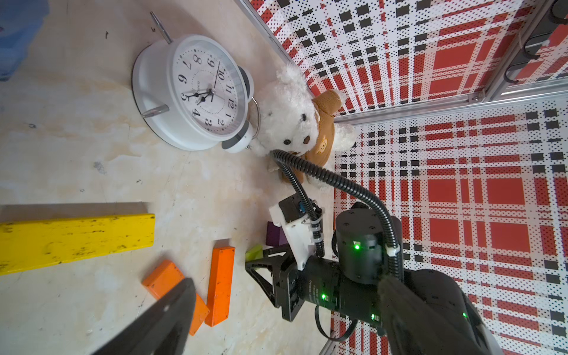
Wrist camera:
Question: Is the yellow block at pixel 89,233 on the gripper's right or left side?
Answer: Left

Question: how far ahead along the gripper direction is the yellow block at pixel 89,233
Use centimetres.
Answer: 5.8 centimetres

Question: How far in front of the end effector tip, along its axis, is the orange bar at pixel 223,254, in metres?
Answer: 0.136 metres

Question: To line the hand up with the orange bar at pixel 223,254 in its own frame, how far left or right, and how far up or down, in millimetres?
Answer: Left 85 millimetres, then down 125 millimetres

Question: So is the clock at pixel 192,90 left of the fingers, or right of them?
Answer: Left

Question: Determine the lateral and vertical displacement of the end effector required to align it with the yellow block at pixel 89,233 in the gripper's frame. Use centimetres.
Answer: Left 15.4 centimetres, then down 2.0 centimetres

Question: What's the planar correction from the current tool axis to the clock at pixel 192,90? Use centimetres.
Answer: Left 9.5 centimetres, then up 6.9 centimetres

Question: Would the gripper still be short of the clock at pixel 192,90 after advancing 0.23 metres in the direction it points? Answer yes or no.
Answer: No

